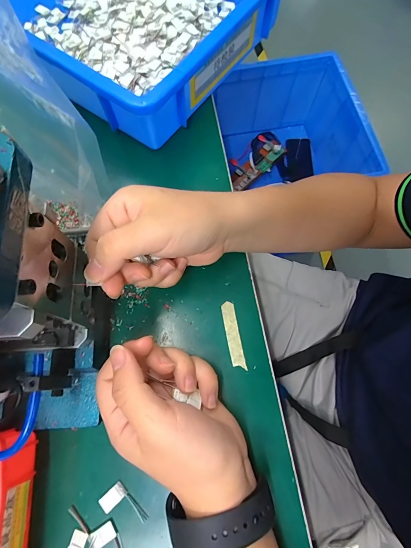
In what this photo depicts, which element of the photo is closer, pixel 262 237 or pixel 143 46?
pixel 262 237

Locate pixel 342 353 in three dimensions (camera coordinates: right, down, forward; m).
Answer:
(0.193, 0.112, 0.418)

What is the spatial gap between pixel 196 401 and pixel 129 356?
0.224 feet

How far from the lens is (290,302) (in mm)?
470

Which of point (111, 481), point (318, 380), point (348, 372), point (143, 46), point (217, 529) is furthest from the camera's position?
point (318, 380)

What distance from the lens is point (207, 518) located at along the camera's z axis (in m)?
0.186

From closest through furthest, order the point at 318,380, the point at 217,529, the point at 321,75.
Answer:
1. the point at 217,529
2. the point at 318,380
3. the point at 321,75

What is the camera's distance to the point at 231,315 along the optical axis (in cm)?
28.7

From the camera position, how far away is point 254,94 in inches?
33.83

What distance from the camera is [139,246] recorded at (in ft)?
0.653

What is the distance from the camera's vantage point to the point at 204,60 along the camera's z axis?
0.996ft

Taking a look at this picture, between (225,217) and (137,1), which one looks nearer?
(225,217)

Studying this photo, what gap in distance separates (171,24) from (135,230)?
0.328m

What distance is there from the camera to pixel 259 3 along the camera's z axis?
0.325 m

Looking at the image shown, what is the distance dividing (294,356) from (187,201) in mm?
355

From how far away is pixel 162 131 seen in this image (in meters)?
0.321

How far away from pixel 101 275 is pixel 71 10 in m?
0.423

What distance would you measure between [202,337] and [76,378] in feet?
0.379

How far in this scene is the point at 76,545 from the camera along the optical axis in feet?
0.753

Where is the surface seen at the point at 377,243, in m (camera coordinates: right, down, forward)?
(0.211, -0.037, 0.364)

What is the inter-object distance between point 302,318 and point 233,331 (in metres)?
0.230

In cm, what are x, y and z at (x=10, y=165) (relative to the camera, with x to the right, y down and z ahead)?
(-8.9, -4.9, 13.5)

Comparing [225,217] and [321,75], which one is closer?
[225,217]
